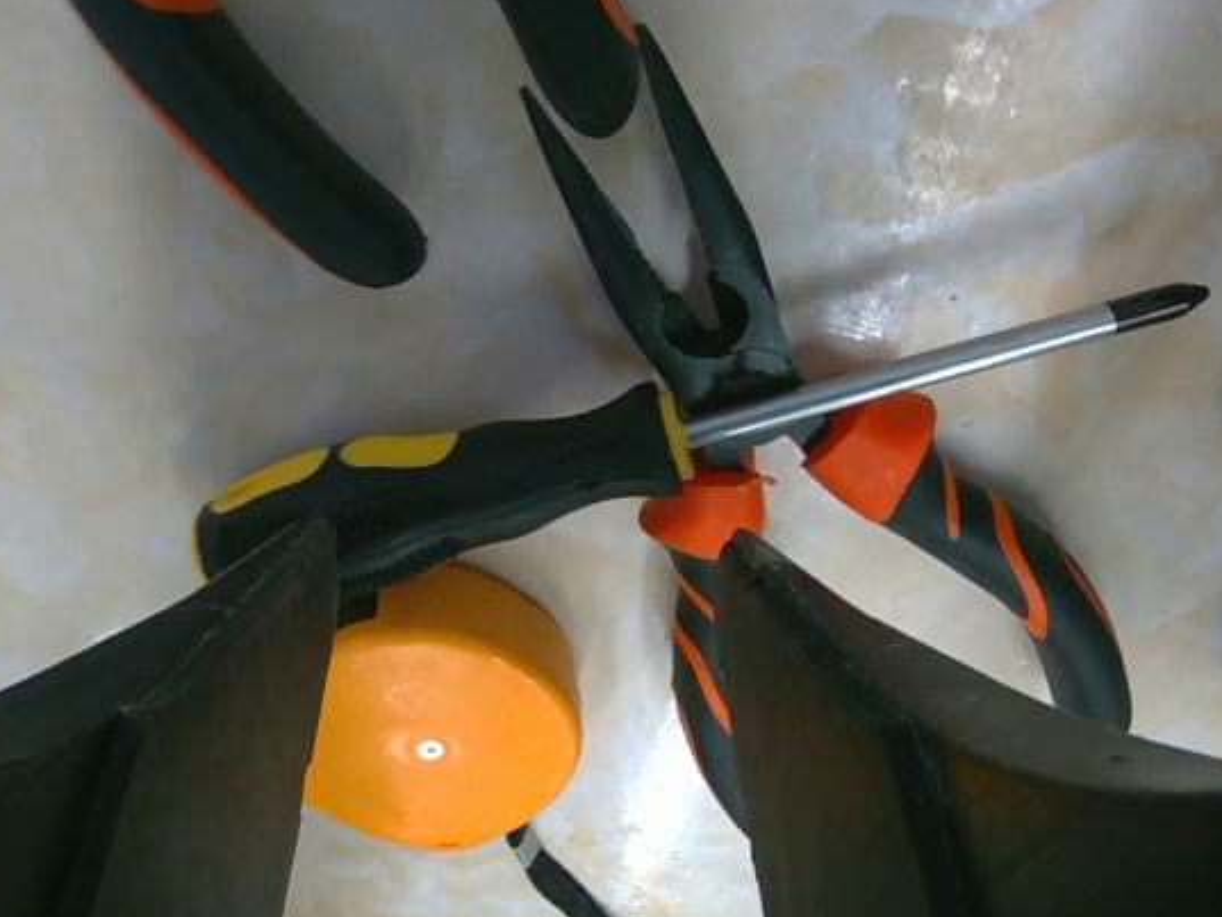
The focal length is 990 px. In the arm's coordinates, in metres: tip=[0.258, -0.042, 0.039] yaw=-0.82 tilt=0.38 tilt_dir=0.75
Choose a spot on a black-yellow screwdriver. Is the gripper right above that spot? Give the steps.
Black-yellow screwdriver: at (424, 497)
Going straight down, the gripper lands at: (517, 531)
Gap right in the picture: about -0.014 m
Gap up in the picture: about 0.005 m
Picture right, in the arm's axes = (cos(yaw), sin(yaw)) = (cos(-0.82), sin(-0.82)) = (0.682, -0.731)
Picture up, in the arm's axes = (-sin(yaw), cos(yaw)) = (0.731, 0.682)
Move = gap right * picture right + gap up * picture up = -0.014 * (0.682, -0.731) + 0.005 * (0.731, 0.682) = (-0.006, 0.014) m
Goal = tip + move = (0.258, -0.042) + (-0.006, 0.014) = (0.252, -0.028) m
Length of the move = sqrt((-0.006)^2 + 0.014^2) = 0.015 m
Lined up (within 0.02 m)? 0.015 < 0.02, so yes
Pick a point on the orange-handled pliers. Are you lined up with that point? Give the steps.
Orange-handled pliers: at (724, 365)
Going straight down, the gripper lands at: (517, 531)
Gap right in the picture: about 0.031 m
Gap up in the picture: about 0.026 m
Picture right, in the arm's axes = (cos(yaw), sin(yaw)) = (cos(-0.82), sin(-0.82)) = (0.682, -0.731)
Picture up, in the arm's axes = (-sin(yaw), cos(yaw)) = (0.731, 0.682)
Move = gap right * picture right + gap up * picture up = 0.031 * (0.682, -0.731) + 0.026 * (0.731, 0.682) = (0.040, -0.005) m
Goal = tip + move = (0.258, -0.042) + (0.040, -0.005) = (0.298, -0.047) m
Length of the move = sqrt(0.040^2 + (-0.005)^2) = 0.040 m
Lined up (within 0.02 m)? 0.040 >= 0.02, so no
